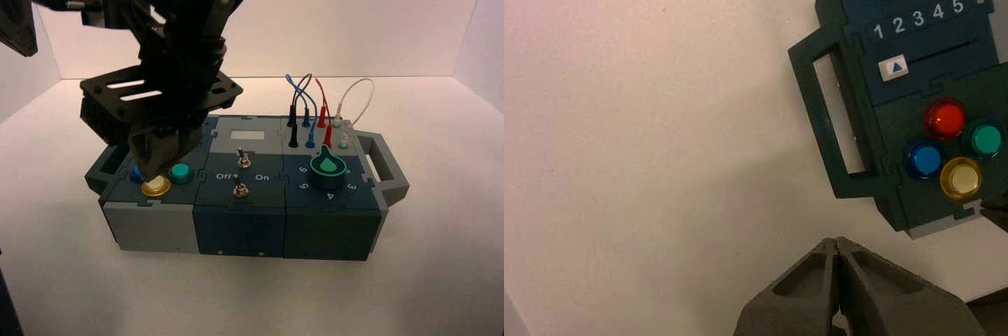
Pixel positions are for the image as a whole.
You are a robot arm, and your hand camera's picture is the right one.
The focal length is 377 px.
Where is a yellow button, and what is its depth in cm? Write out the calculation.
Location: (961, 177)
Edges: (961, 157), (961, 202)
Size in pixels = 202 - 157 = 45 px
Real size ≈ 3.5 cm
Depth = focal length · real size / size in pixels = 377 · 3.5 / 45 = 29.3 cm
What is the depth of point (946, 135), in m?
0.278
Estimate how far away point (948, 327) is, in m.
0.073
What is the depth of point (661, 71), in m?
0.340
